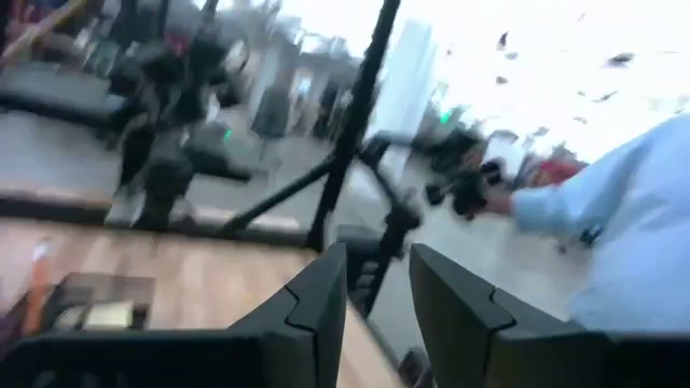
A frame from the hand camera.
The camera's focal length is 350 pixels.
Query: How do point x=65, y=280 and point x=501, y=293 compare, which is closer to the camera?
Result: point x=501, y=293
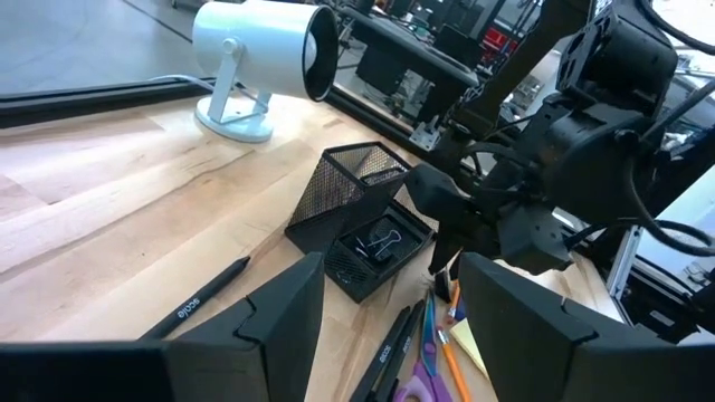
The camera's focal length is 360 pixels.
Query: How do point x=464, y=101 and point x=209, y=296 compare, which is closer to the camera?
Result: point x=209, y=296
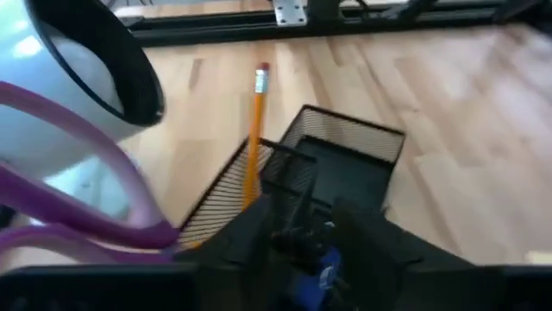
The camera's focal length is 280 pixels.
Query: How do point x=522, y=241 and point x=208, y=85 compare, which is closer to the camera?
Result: point x=522, y=241
